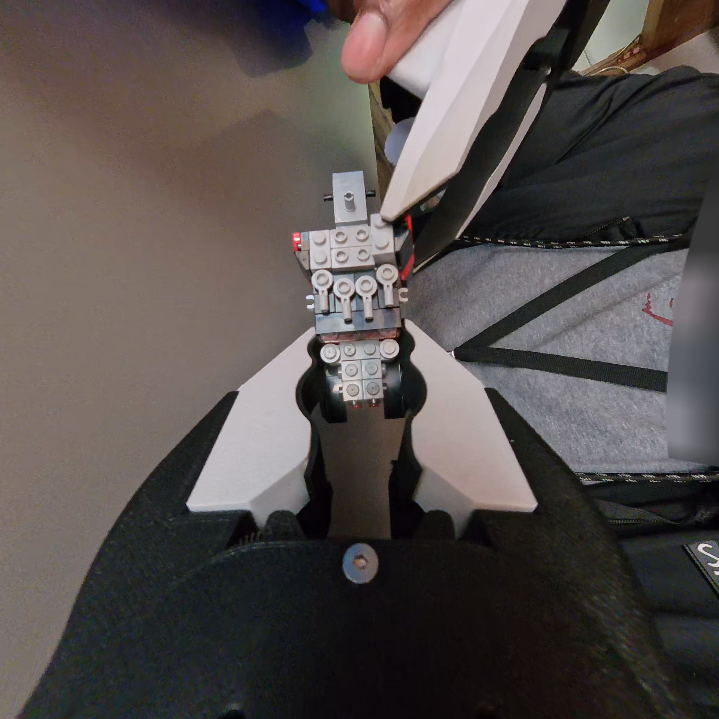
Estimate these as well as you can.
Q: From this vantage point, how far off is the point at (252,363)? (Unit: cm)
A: 13.6
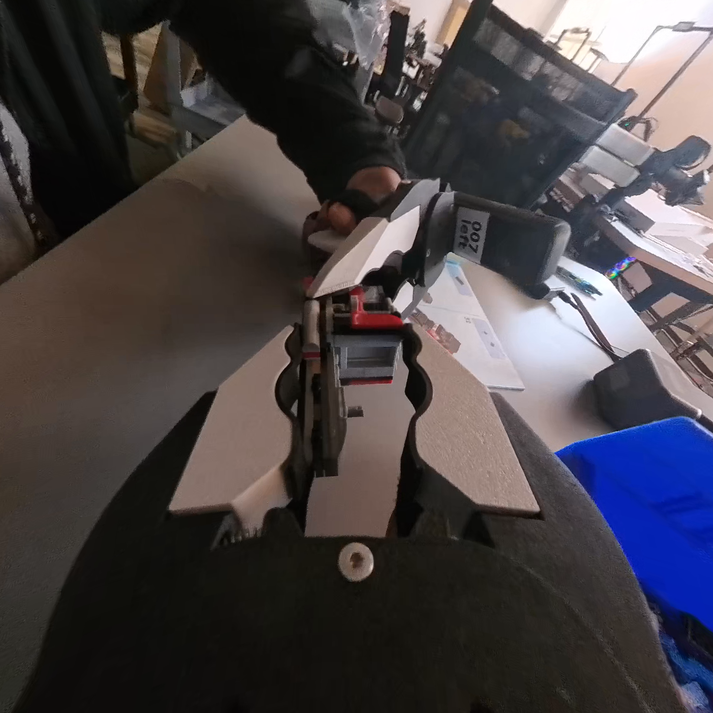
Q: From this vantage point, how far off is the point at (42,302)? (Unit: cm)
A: 17.6
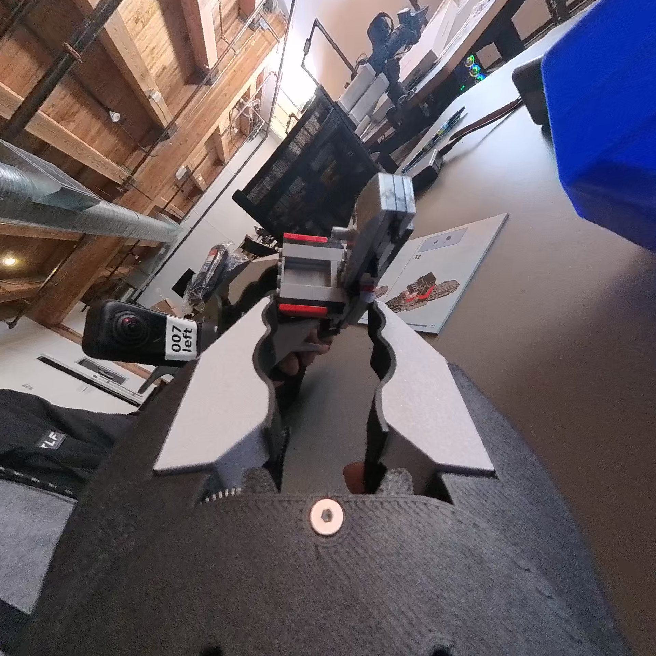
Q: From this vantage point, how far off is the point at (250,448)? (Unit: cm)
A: 6.7
